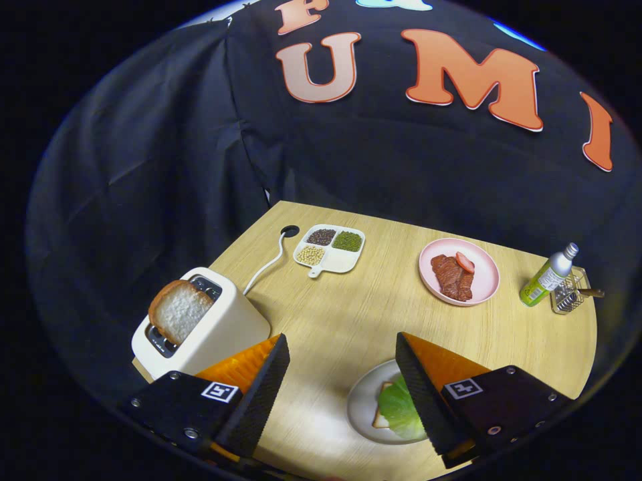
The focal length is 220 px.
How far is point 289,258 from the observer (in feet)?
1.757

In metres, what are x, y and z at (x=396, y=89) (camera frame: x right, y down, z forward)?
(0.176, -0.445, 0.400)

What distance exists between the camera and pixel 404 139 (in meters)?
0.500

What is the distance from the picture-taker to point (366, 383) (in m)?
0.258

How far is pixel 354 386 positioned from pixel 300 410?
0.107m

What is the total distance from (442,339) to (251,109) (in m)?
0.997

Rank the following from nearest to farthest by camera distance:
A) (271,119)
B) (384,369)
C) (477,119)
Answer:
(384,369)
(477,119)
(271,119)

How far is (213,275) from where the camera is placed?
30.0 centimetres

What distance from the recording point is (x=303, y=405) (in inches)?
9.93

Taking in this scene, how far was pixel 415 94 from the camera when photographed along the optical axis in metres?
0.385

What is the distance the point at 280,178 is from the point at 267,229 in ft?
1.171

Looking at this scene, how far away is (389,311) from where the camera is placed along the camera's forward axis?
382 mm

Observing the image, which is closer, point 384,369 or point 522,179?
point 384,369

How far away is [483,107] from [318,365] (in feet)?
2.334

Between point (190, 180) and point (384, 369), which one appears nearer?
point (384, 369)

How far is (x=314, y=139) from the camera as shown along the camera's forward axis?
26.24 inches

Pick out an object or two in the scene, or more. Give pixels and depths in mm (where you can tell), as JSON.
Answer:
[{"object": "white toaster", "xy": [206, 327], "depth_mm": 223}, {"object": "small wire basket", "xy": [570, 294]}, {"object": "wooden table", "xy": [336, 314], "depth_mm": 395}, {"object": "pink plate", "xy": [487, 277], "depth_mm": 388}, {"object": "leafy greens", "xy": [400, 409], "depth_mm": 198}, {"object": "green bottle", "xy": [547, 277]}]

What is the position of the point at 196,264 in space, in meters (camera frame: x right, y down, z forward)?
(-0.589, 0.120, 0.914)
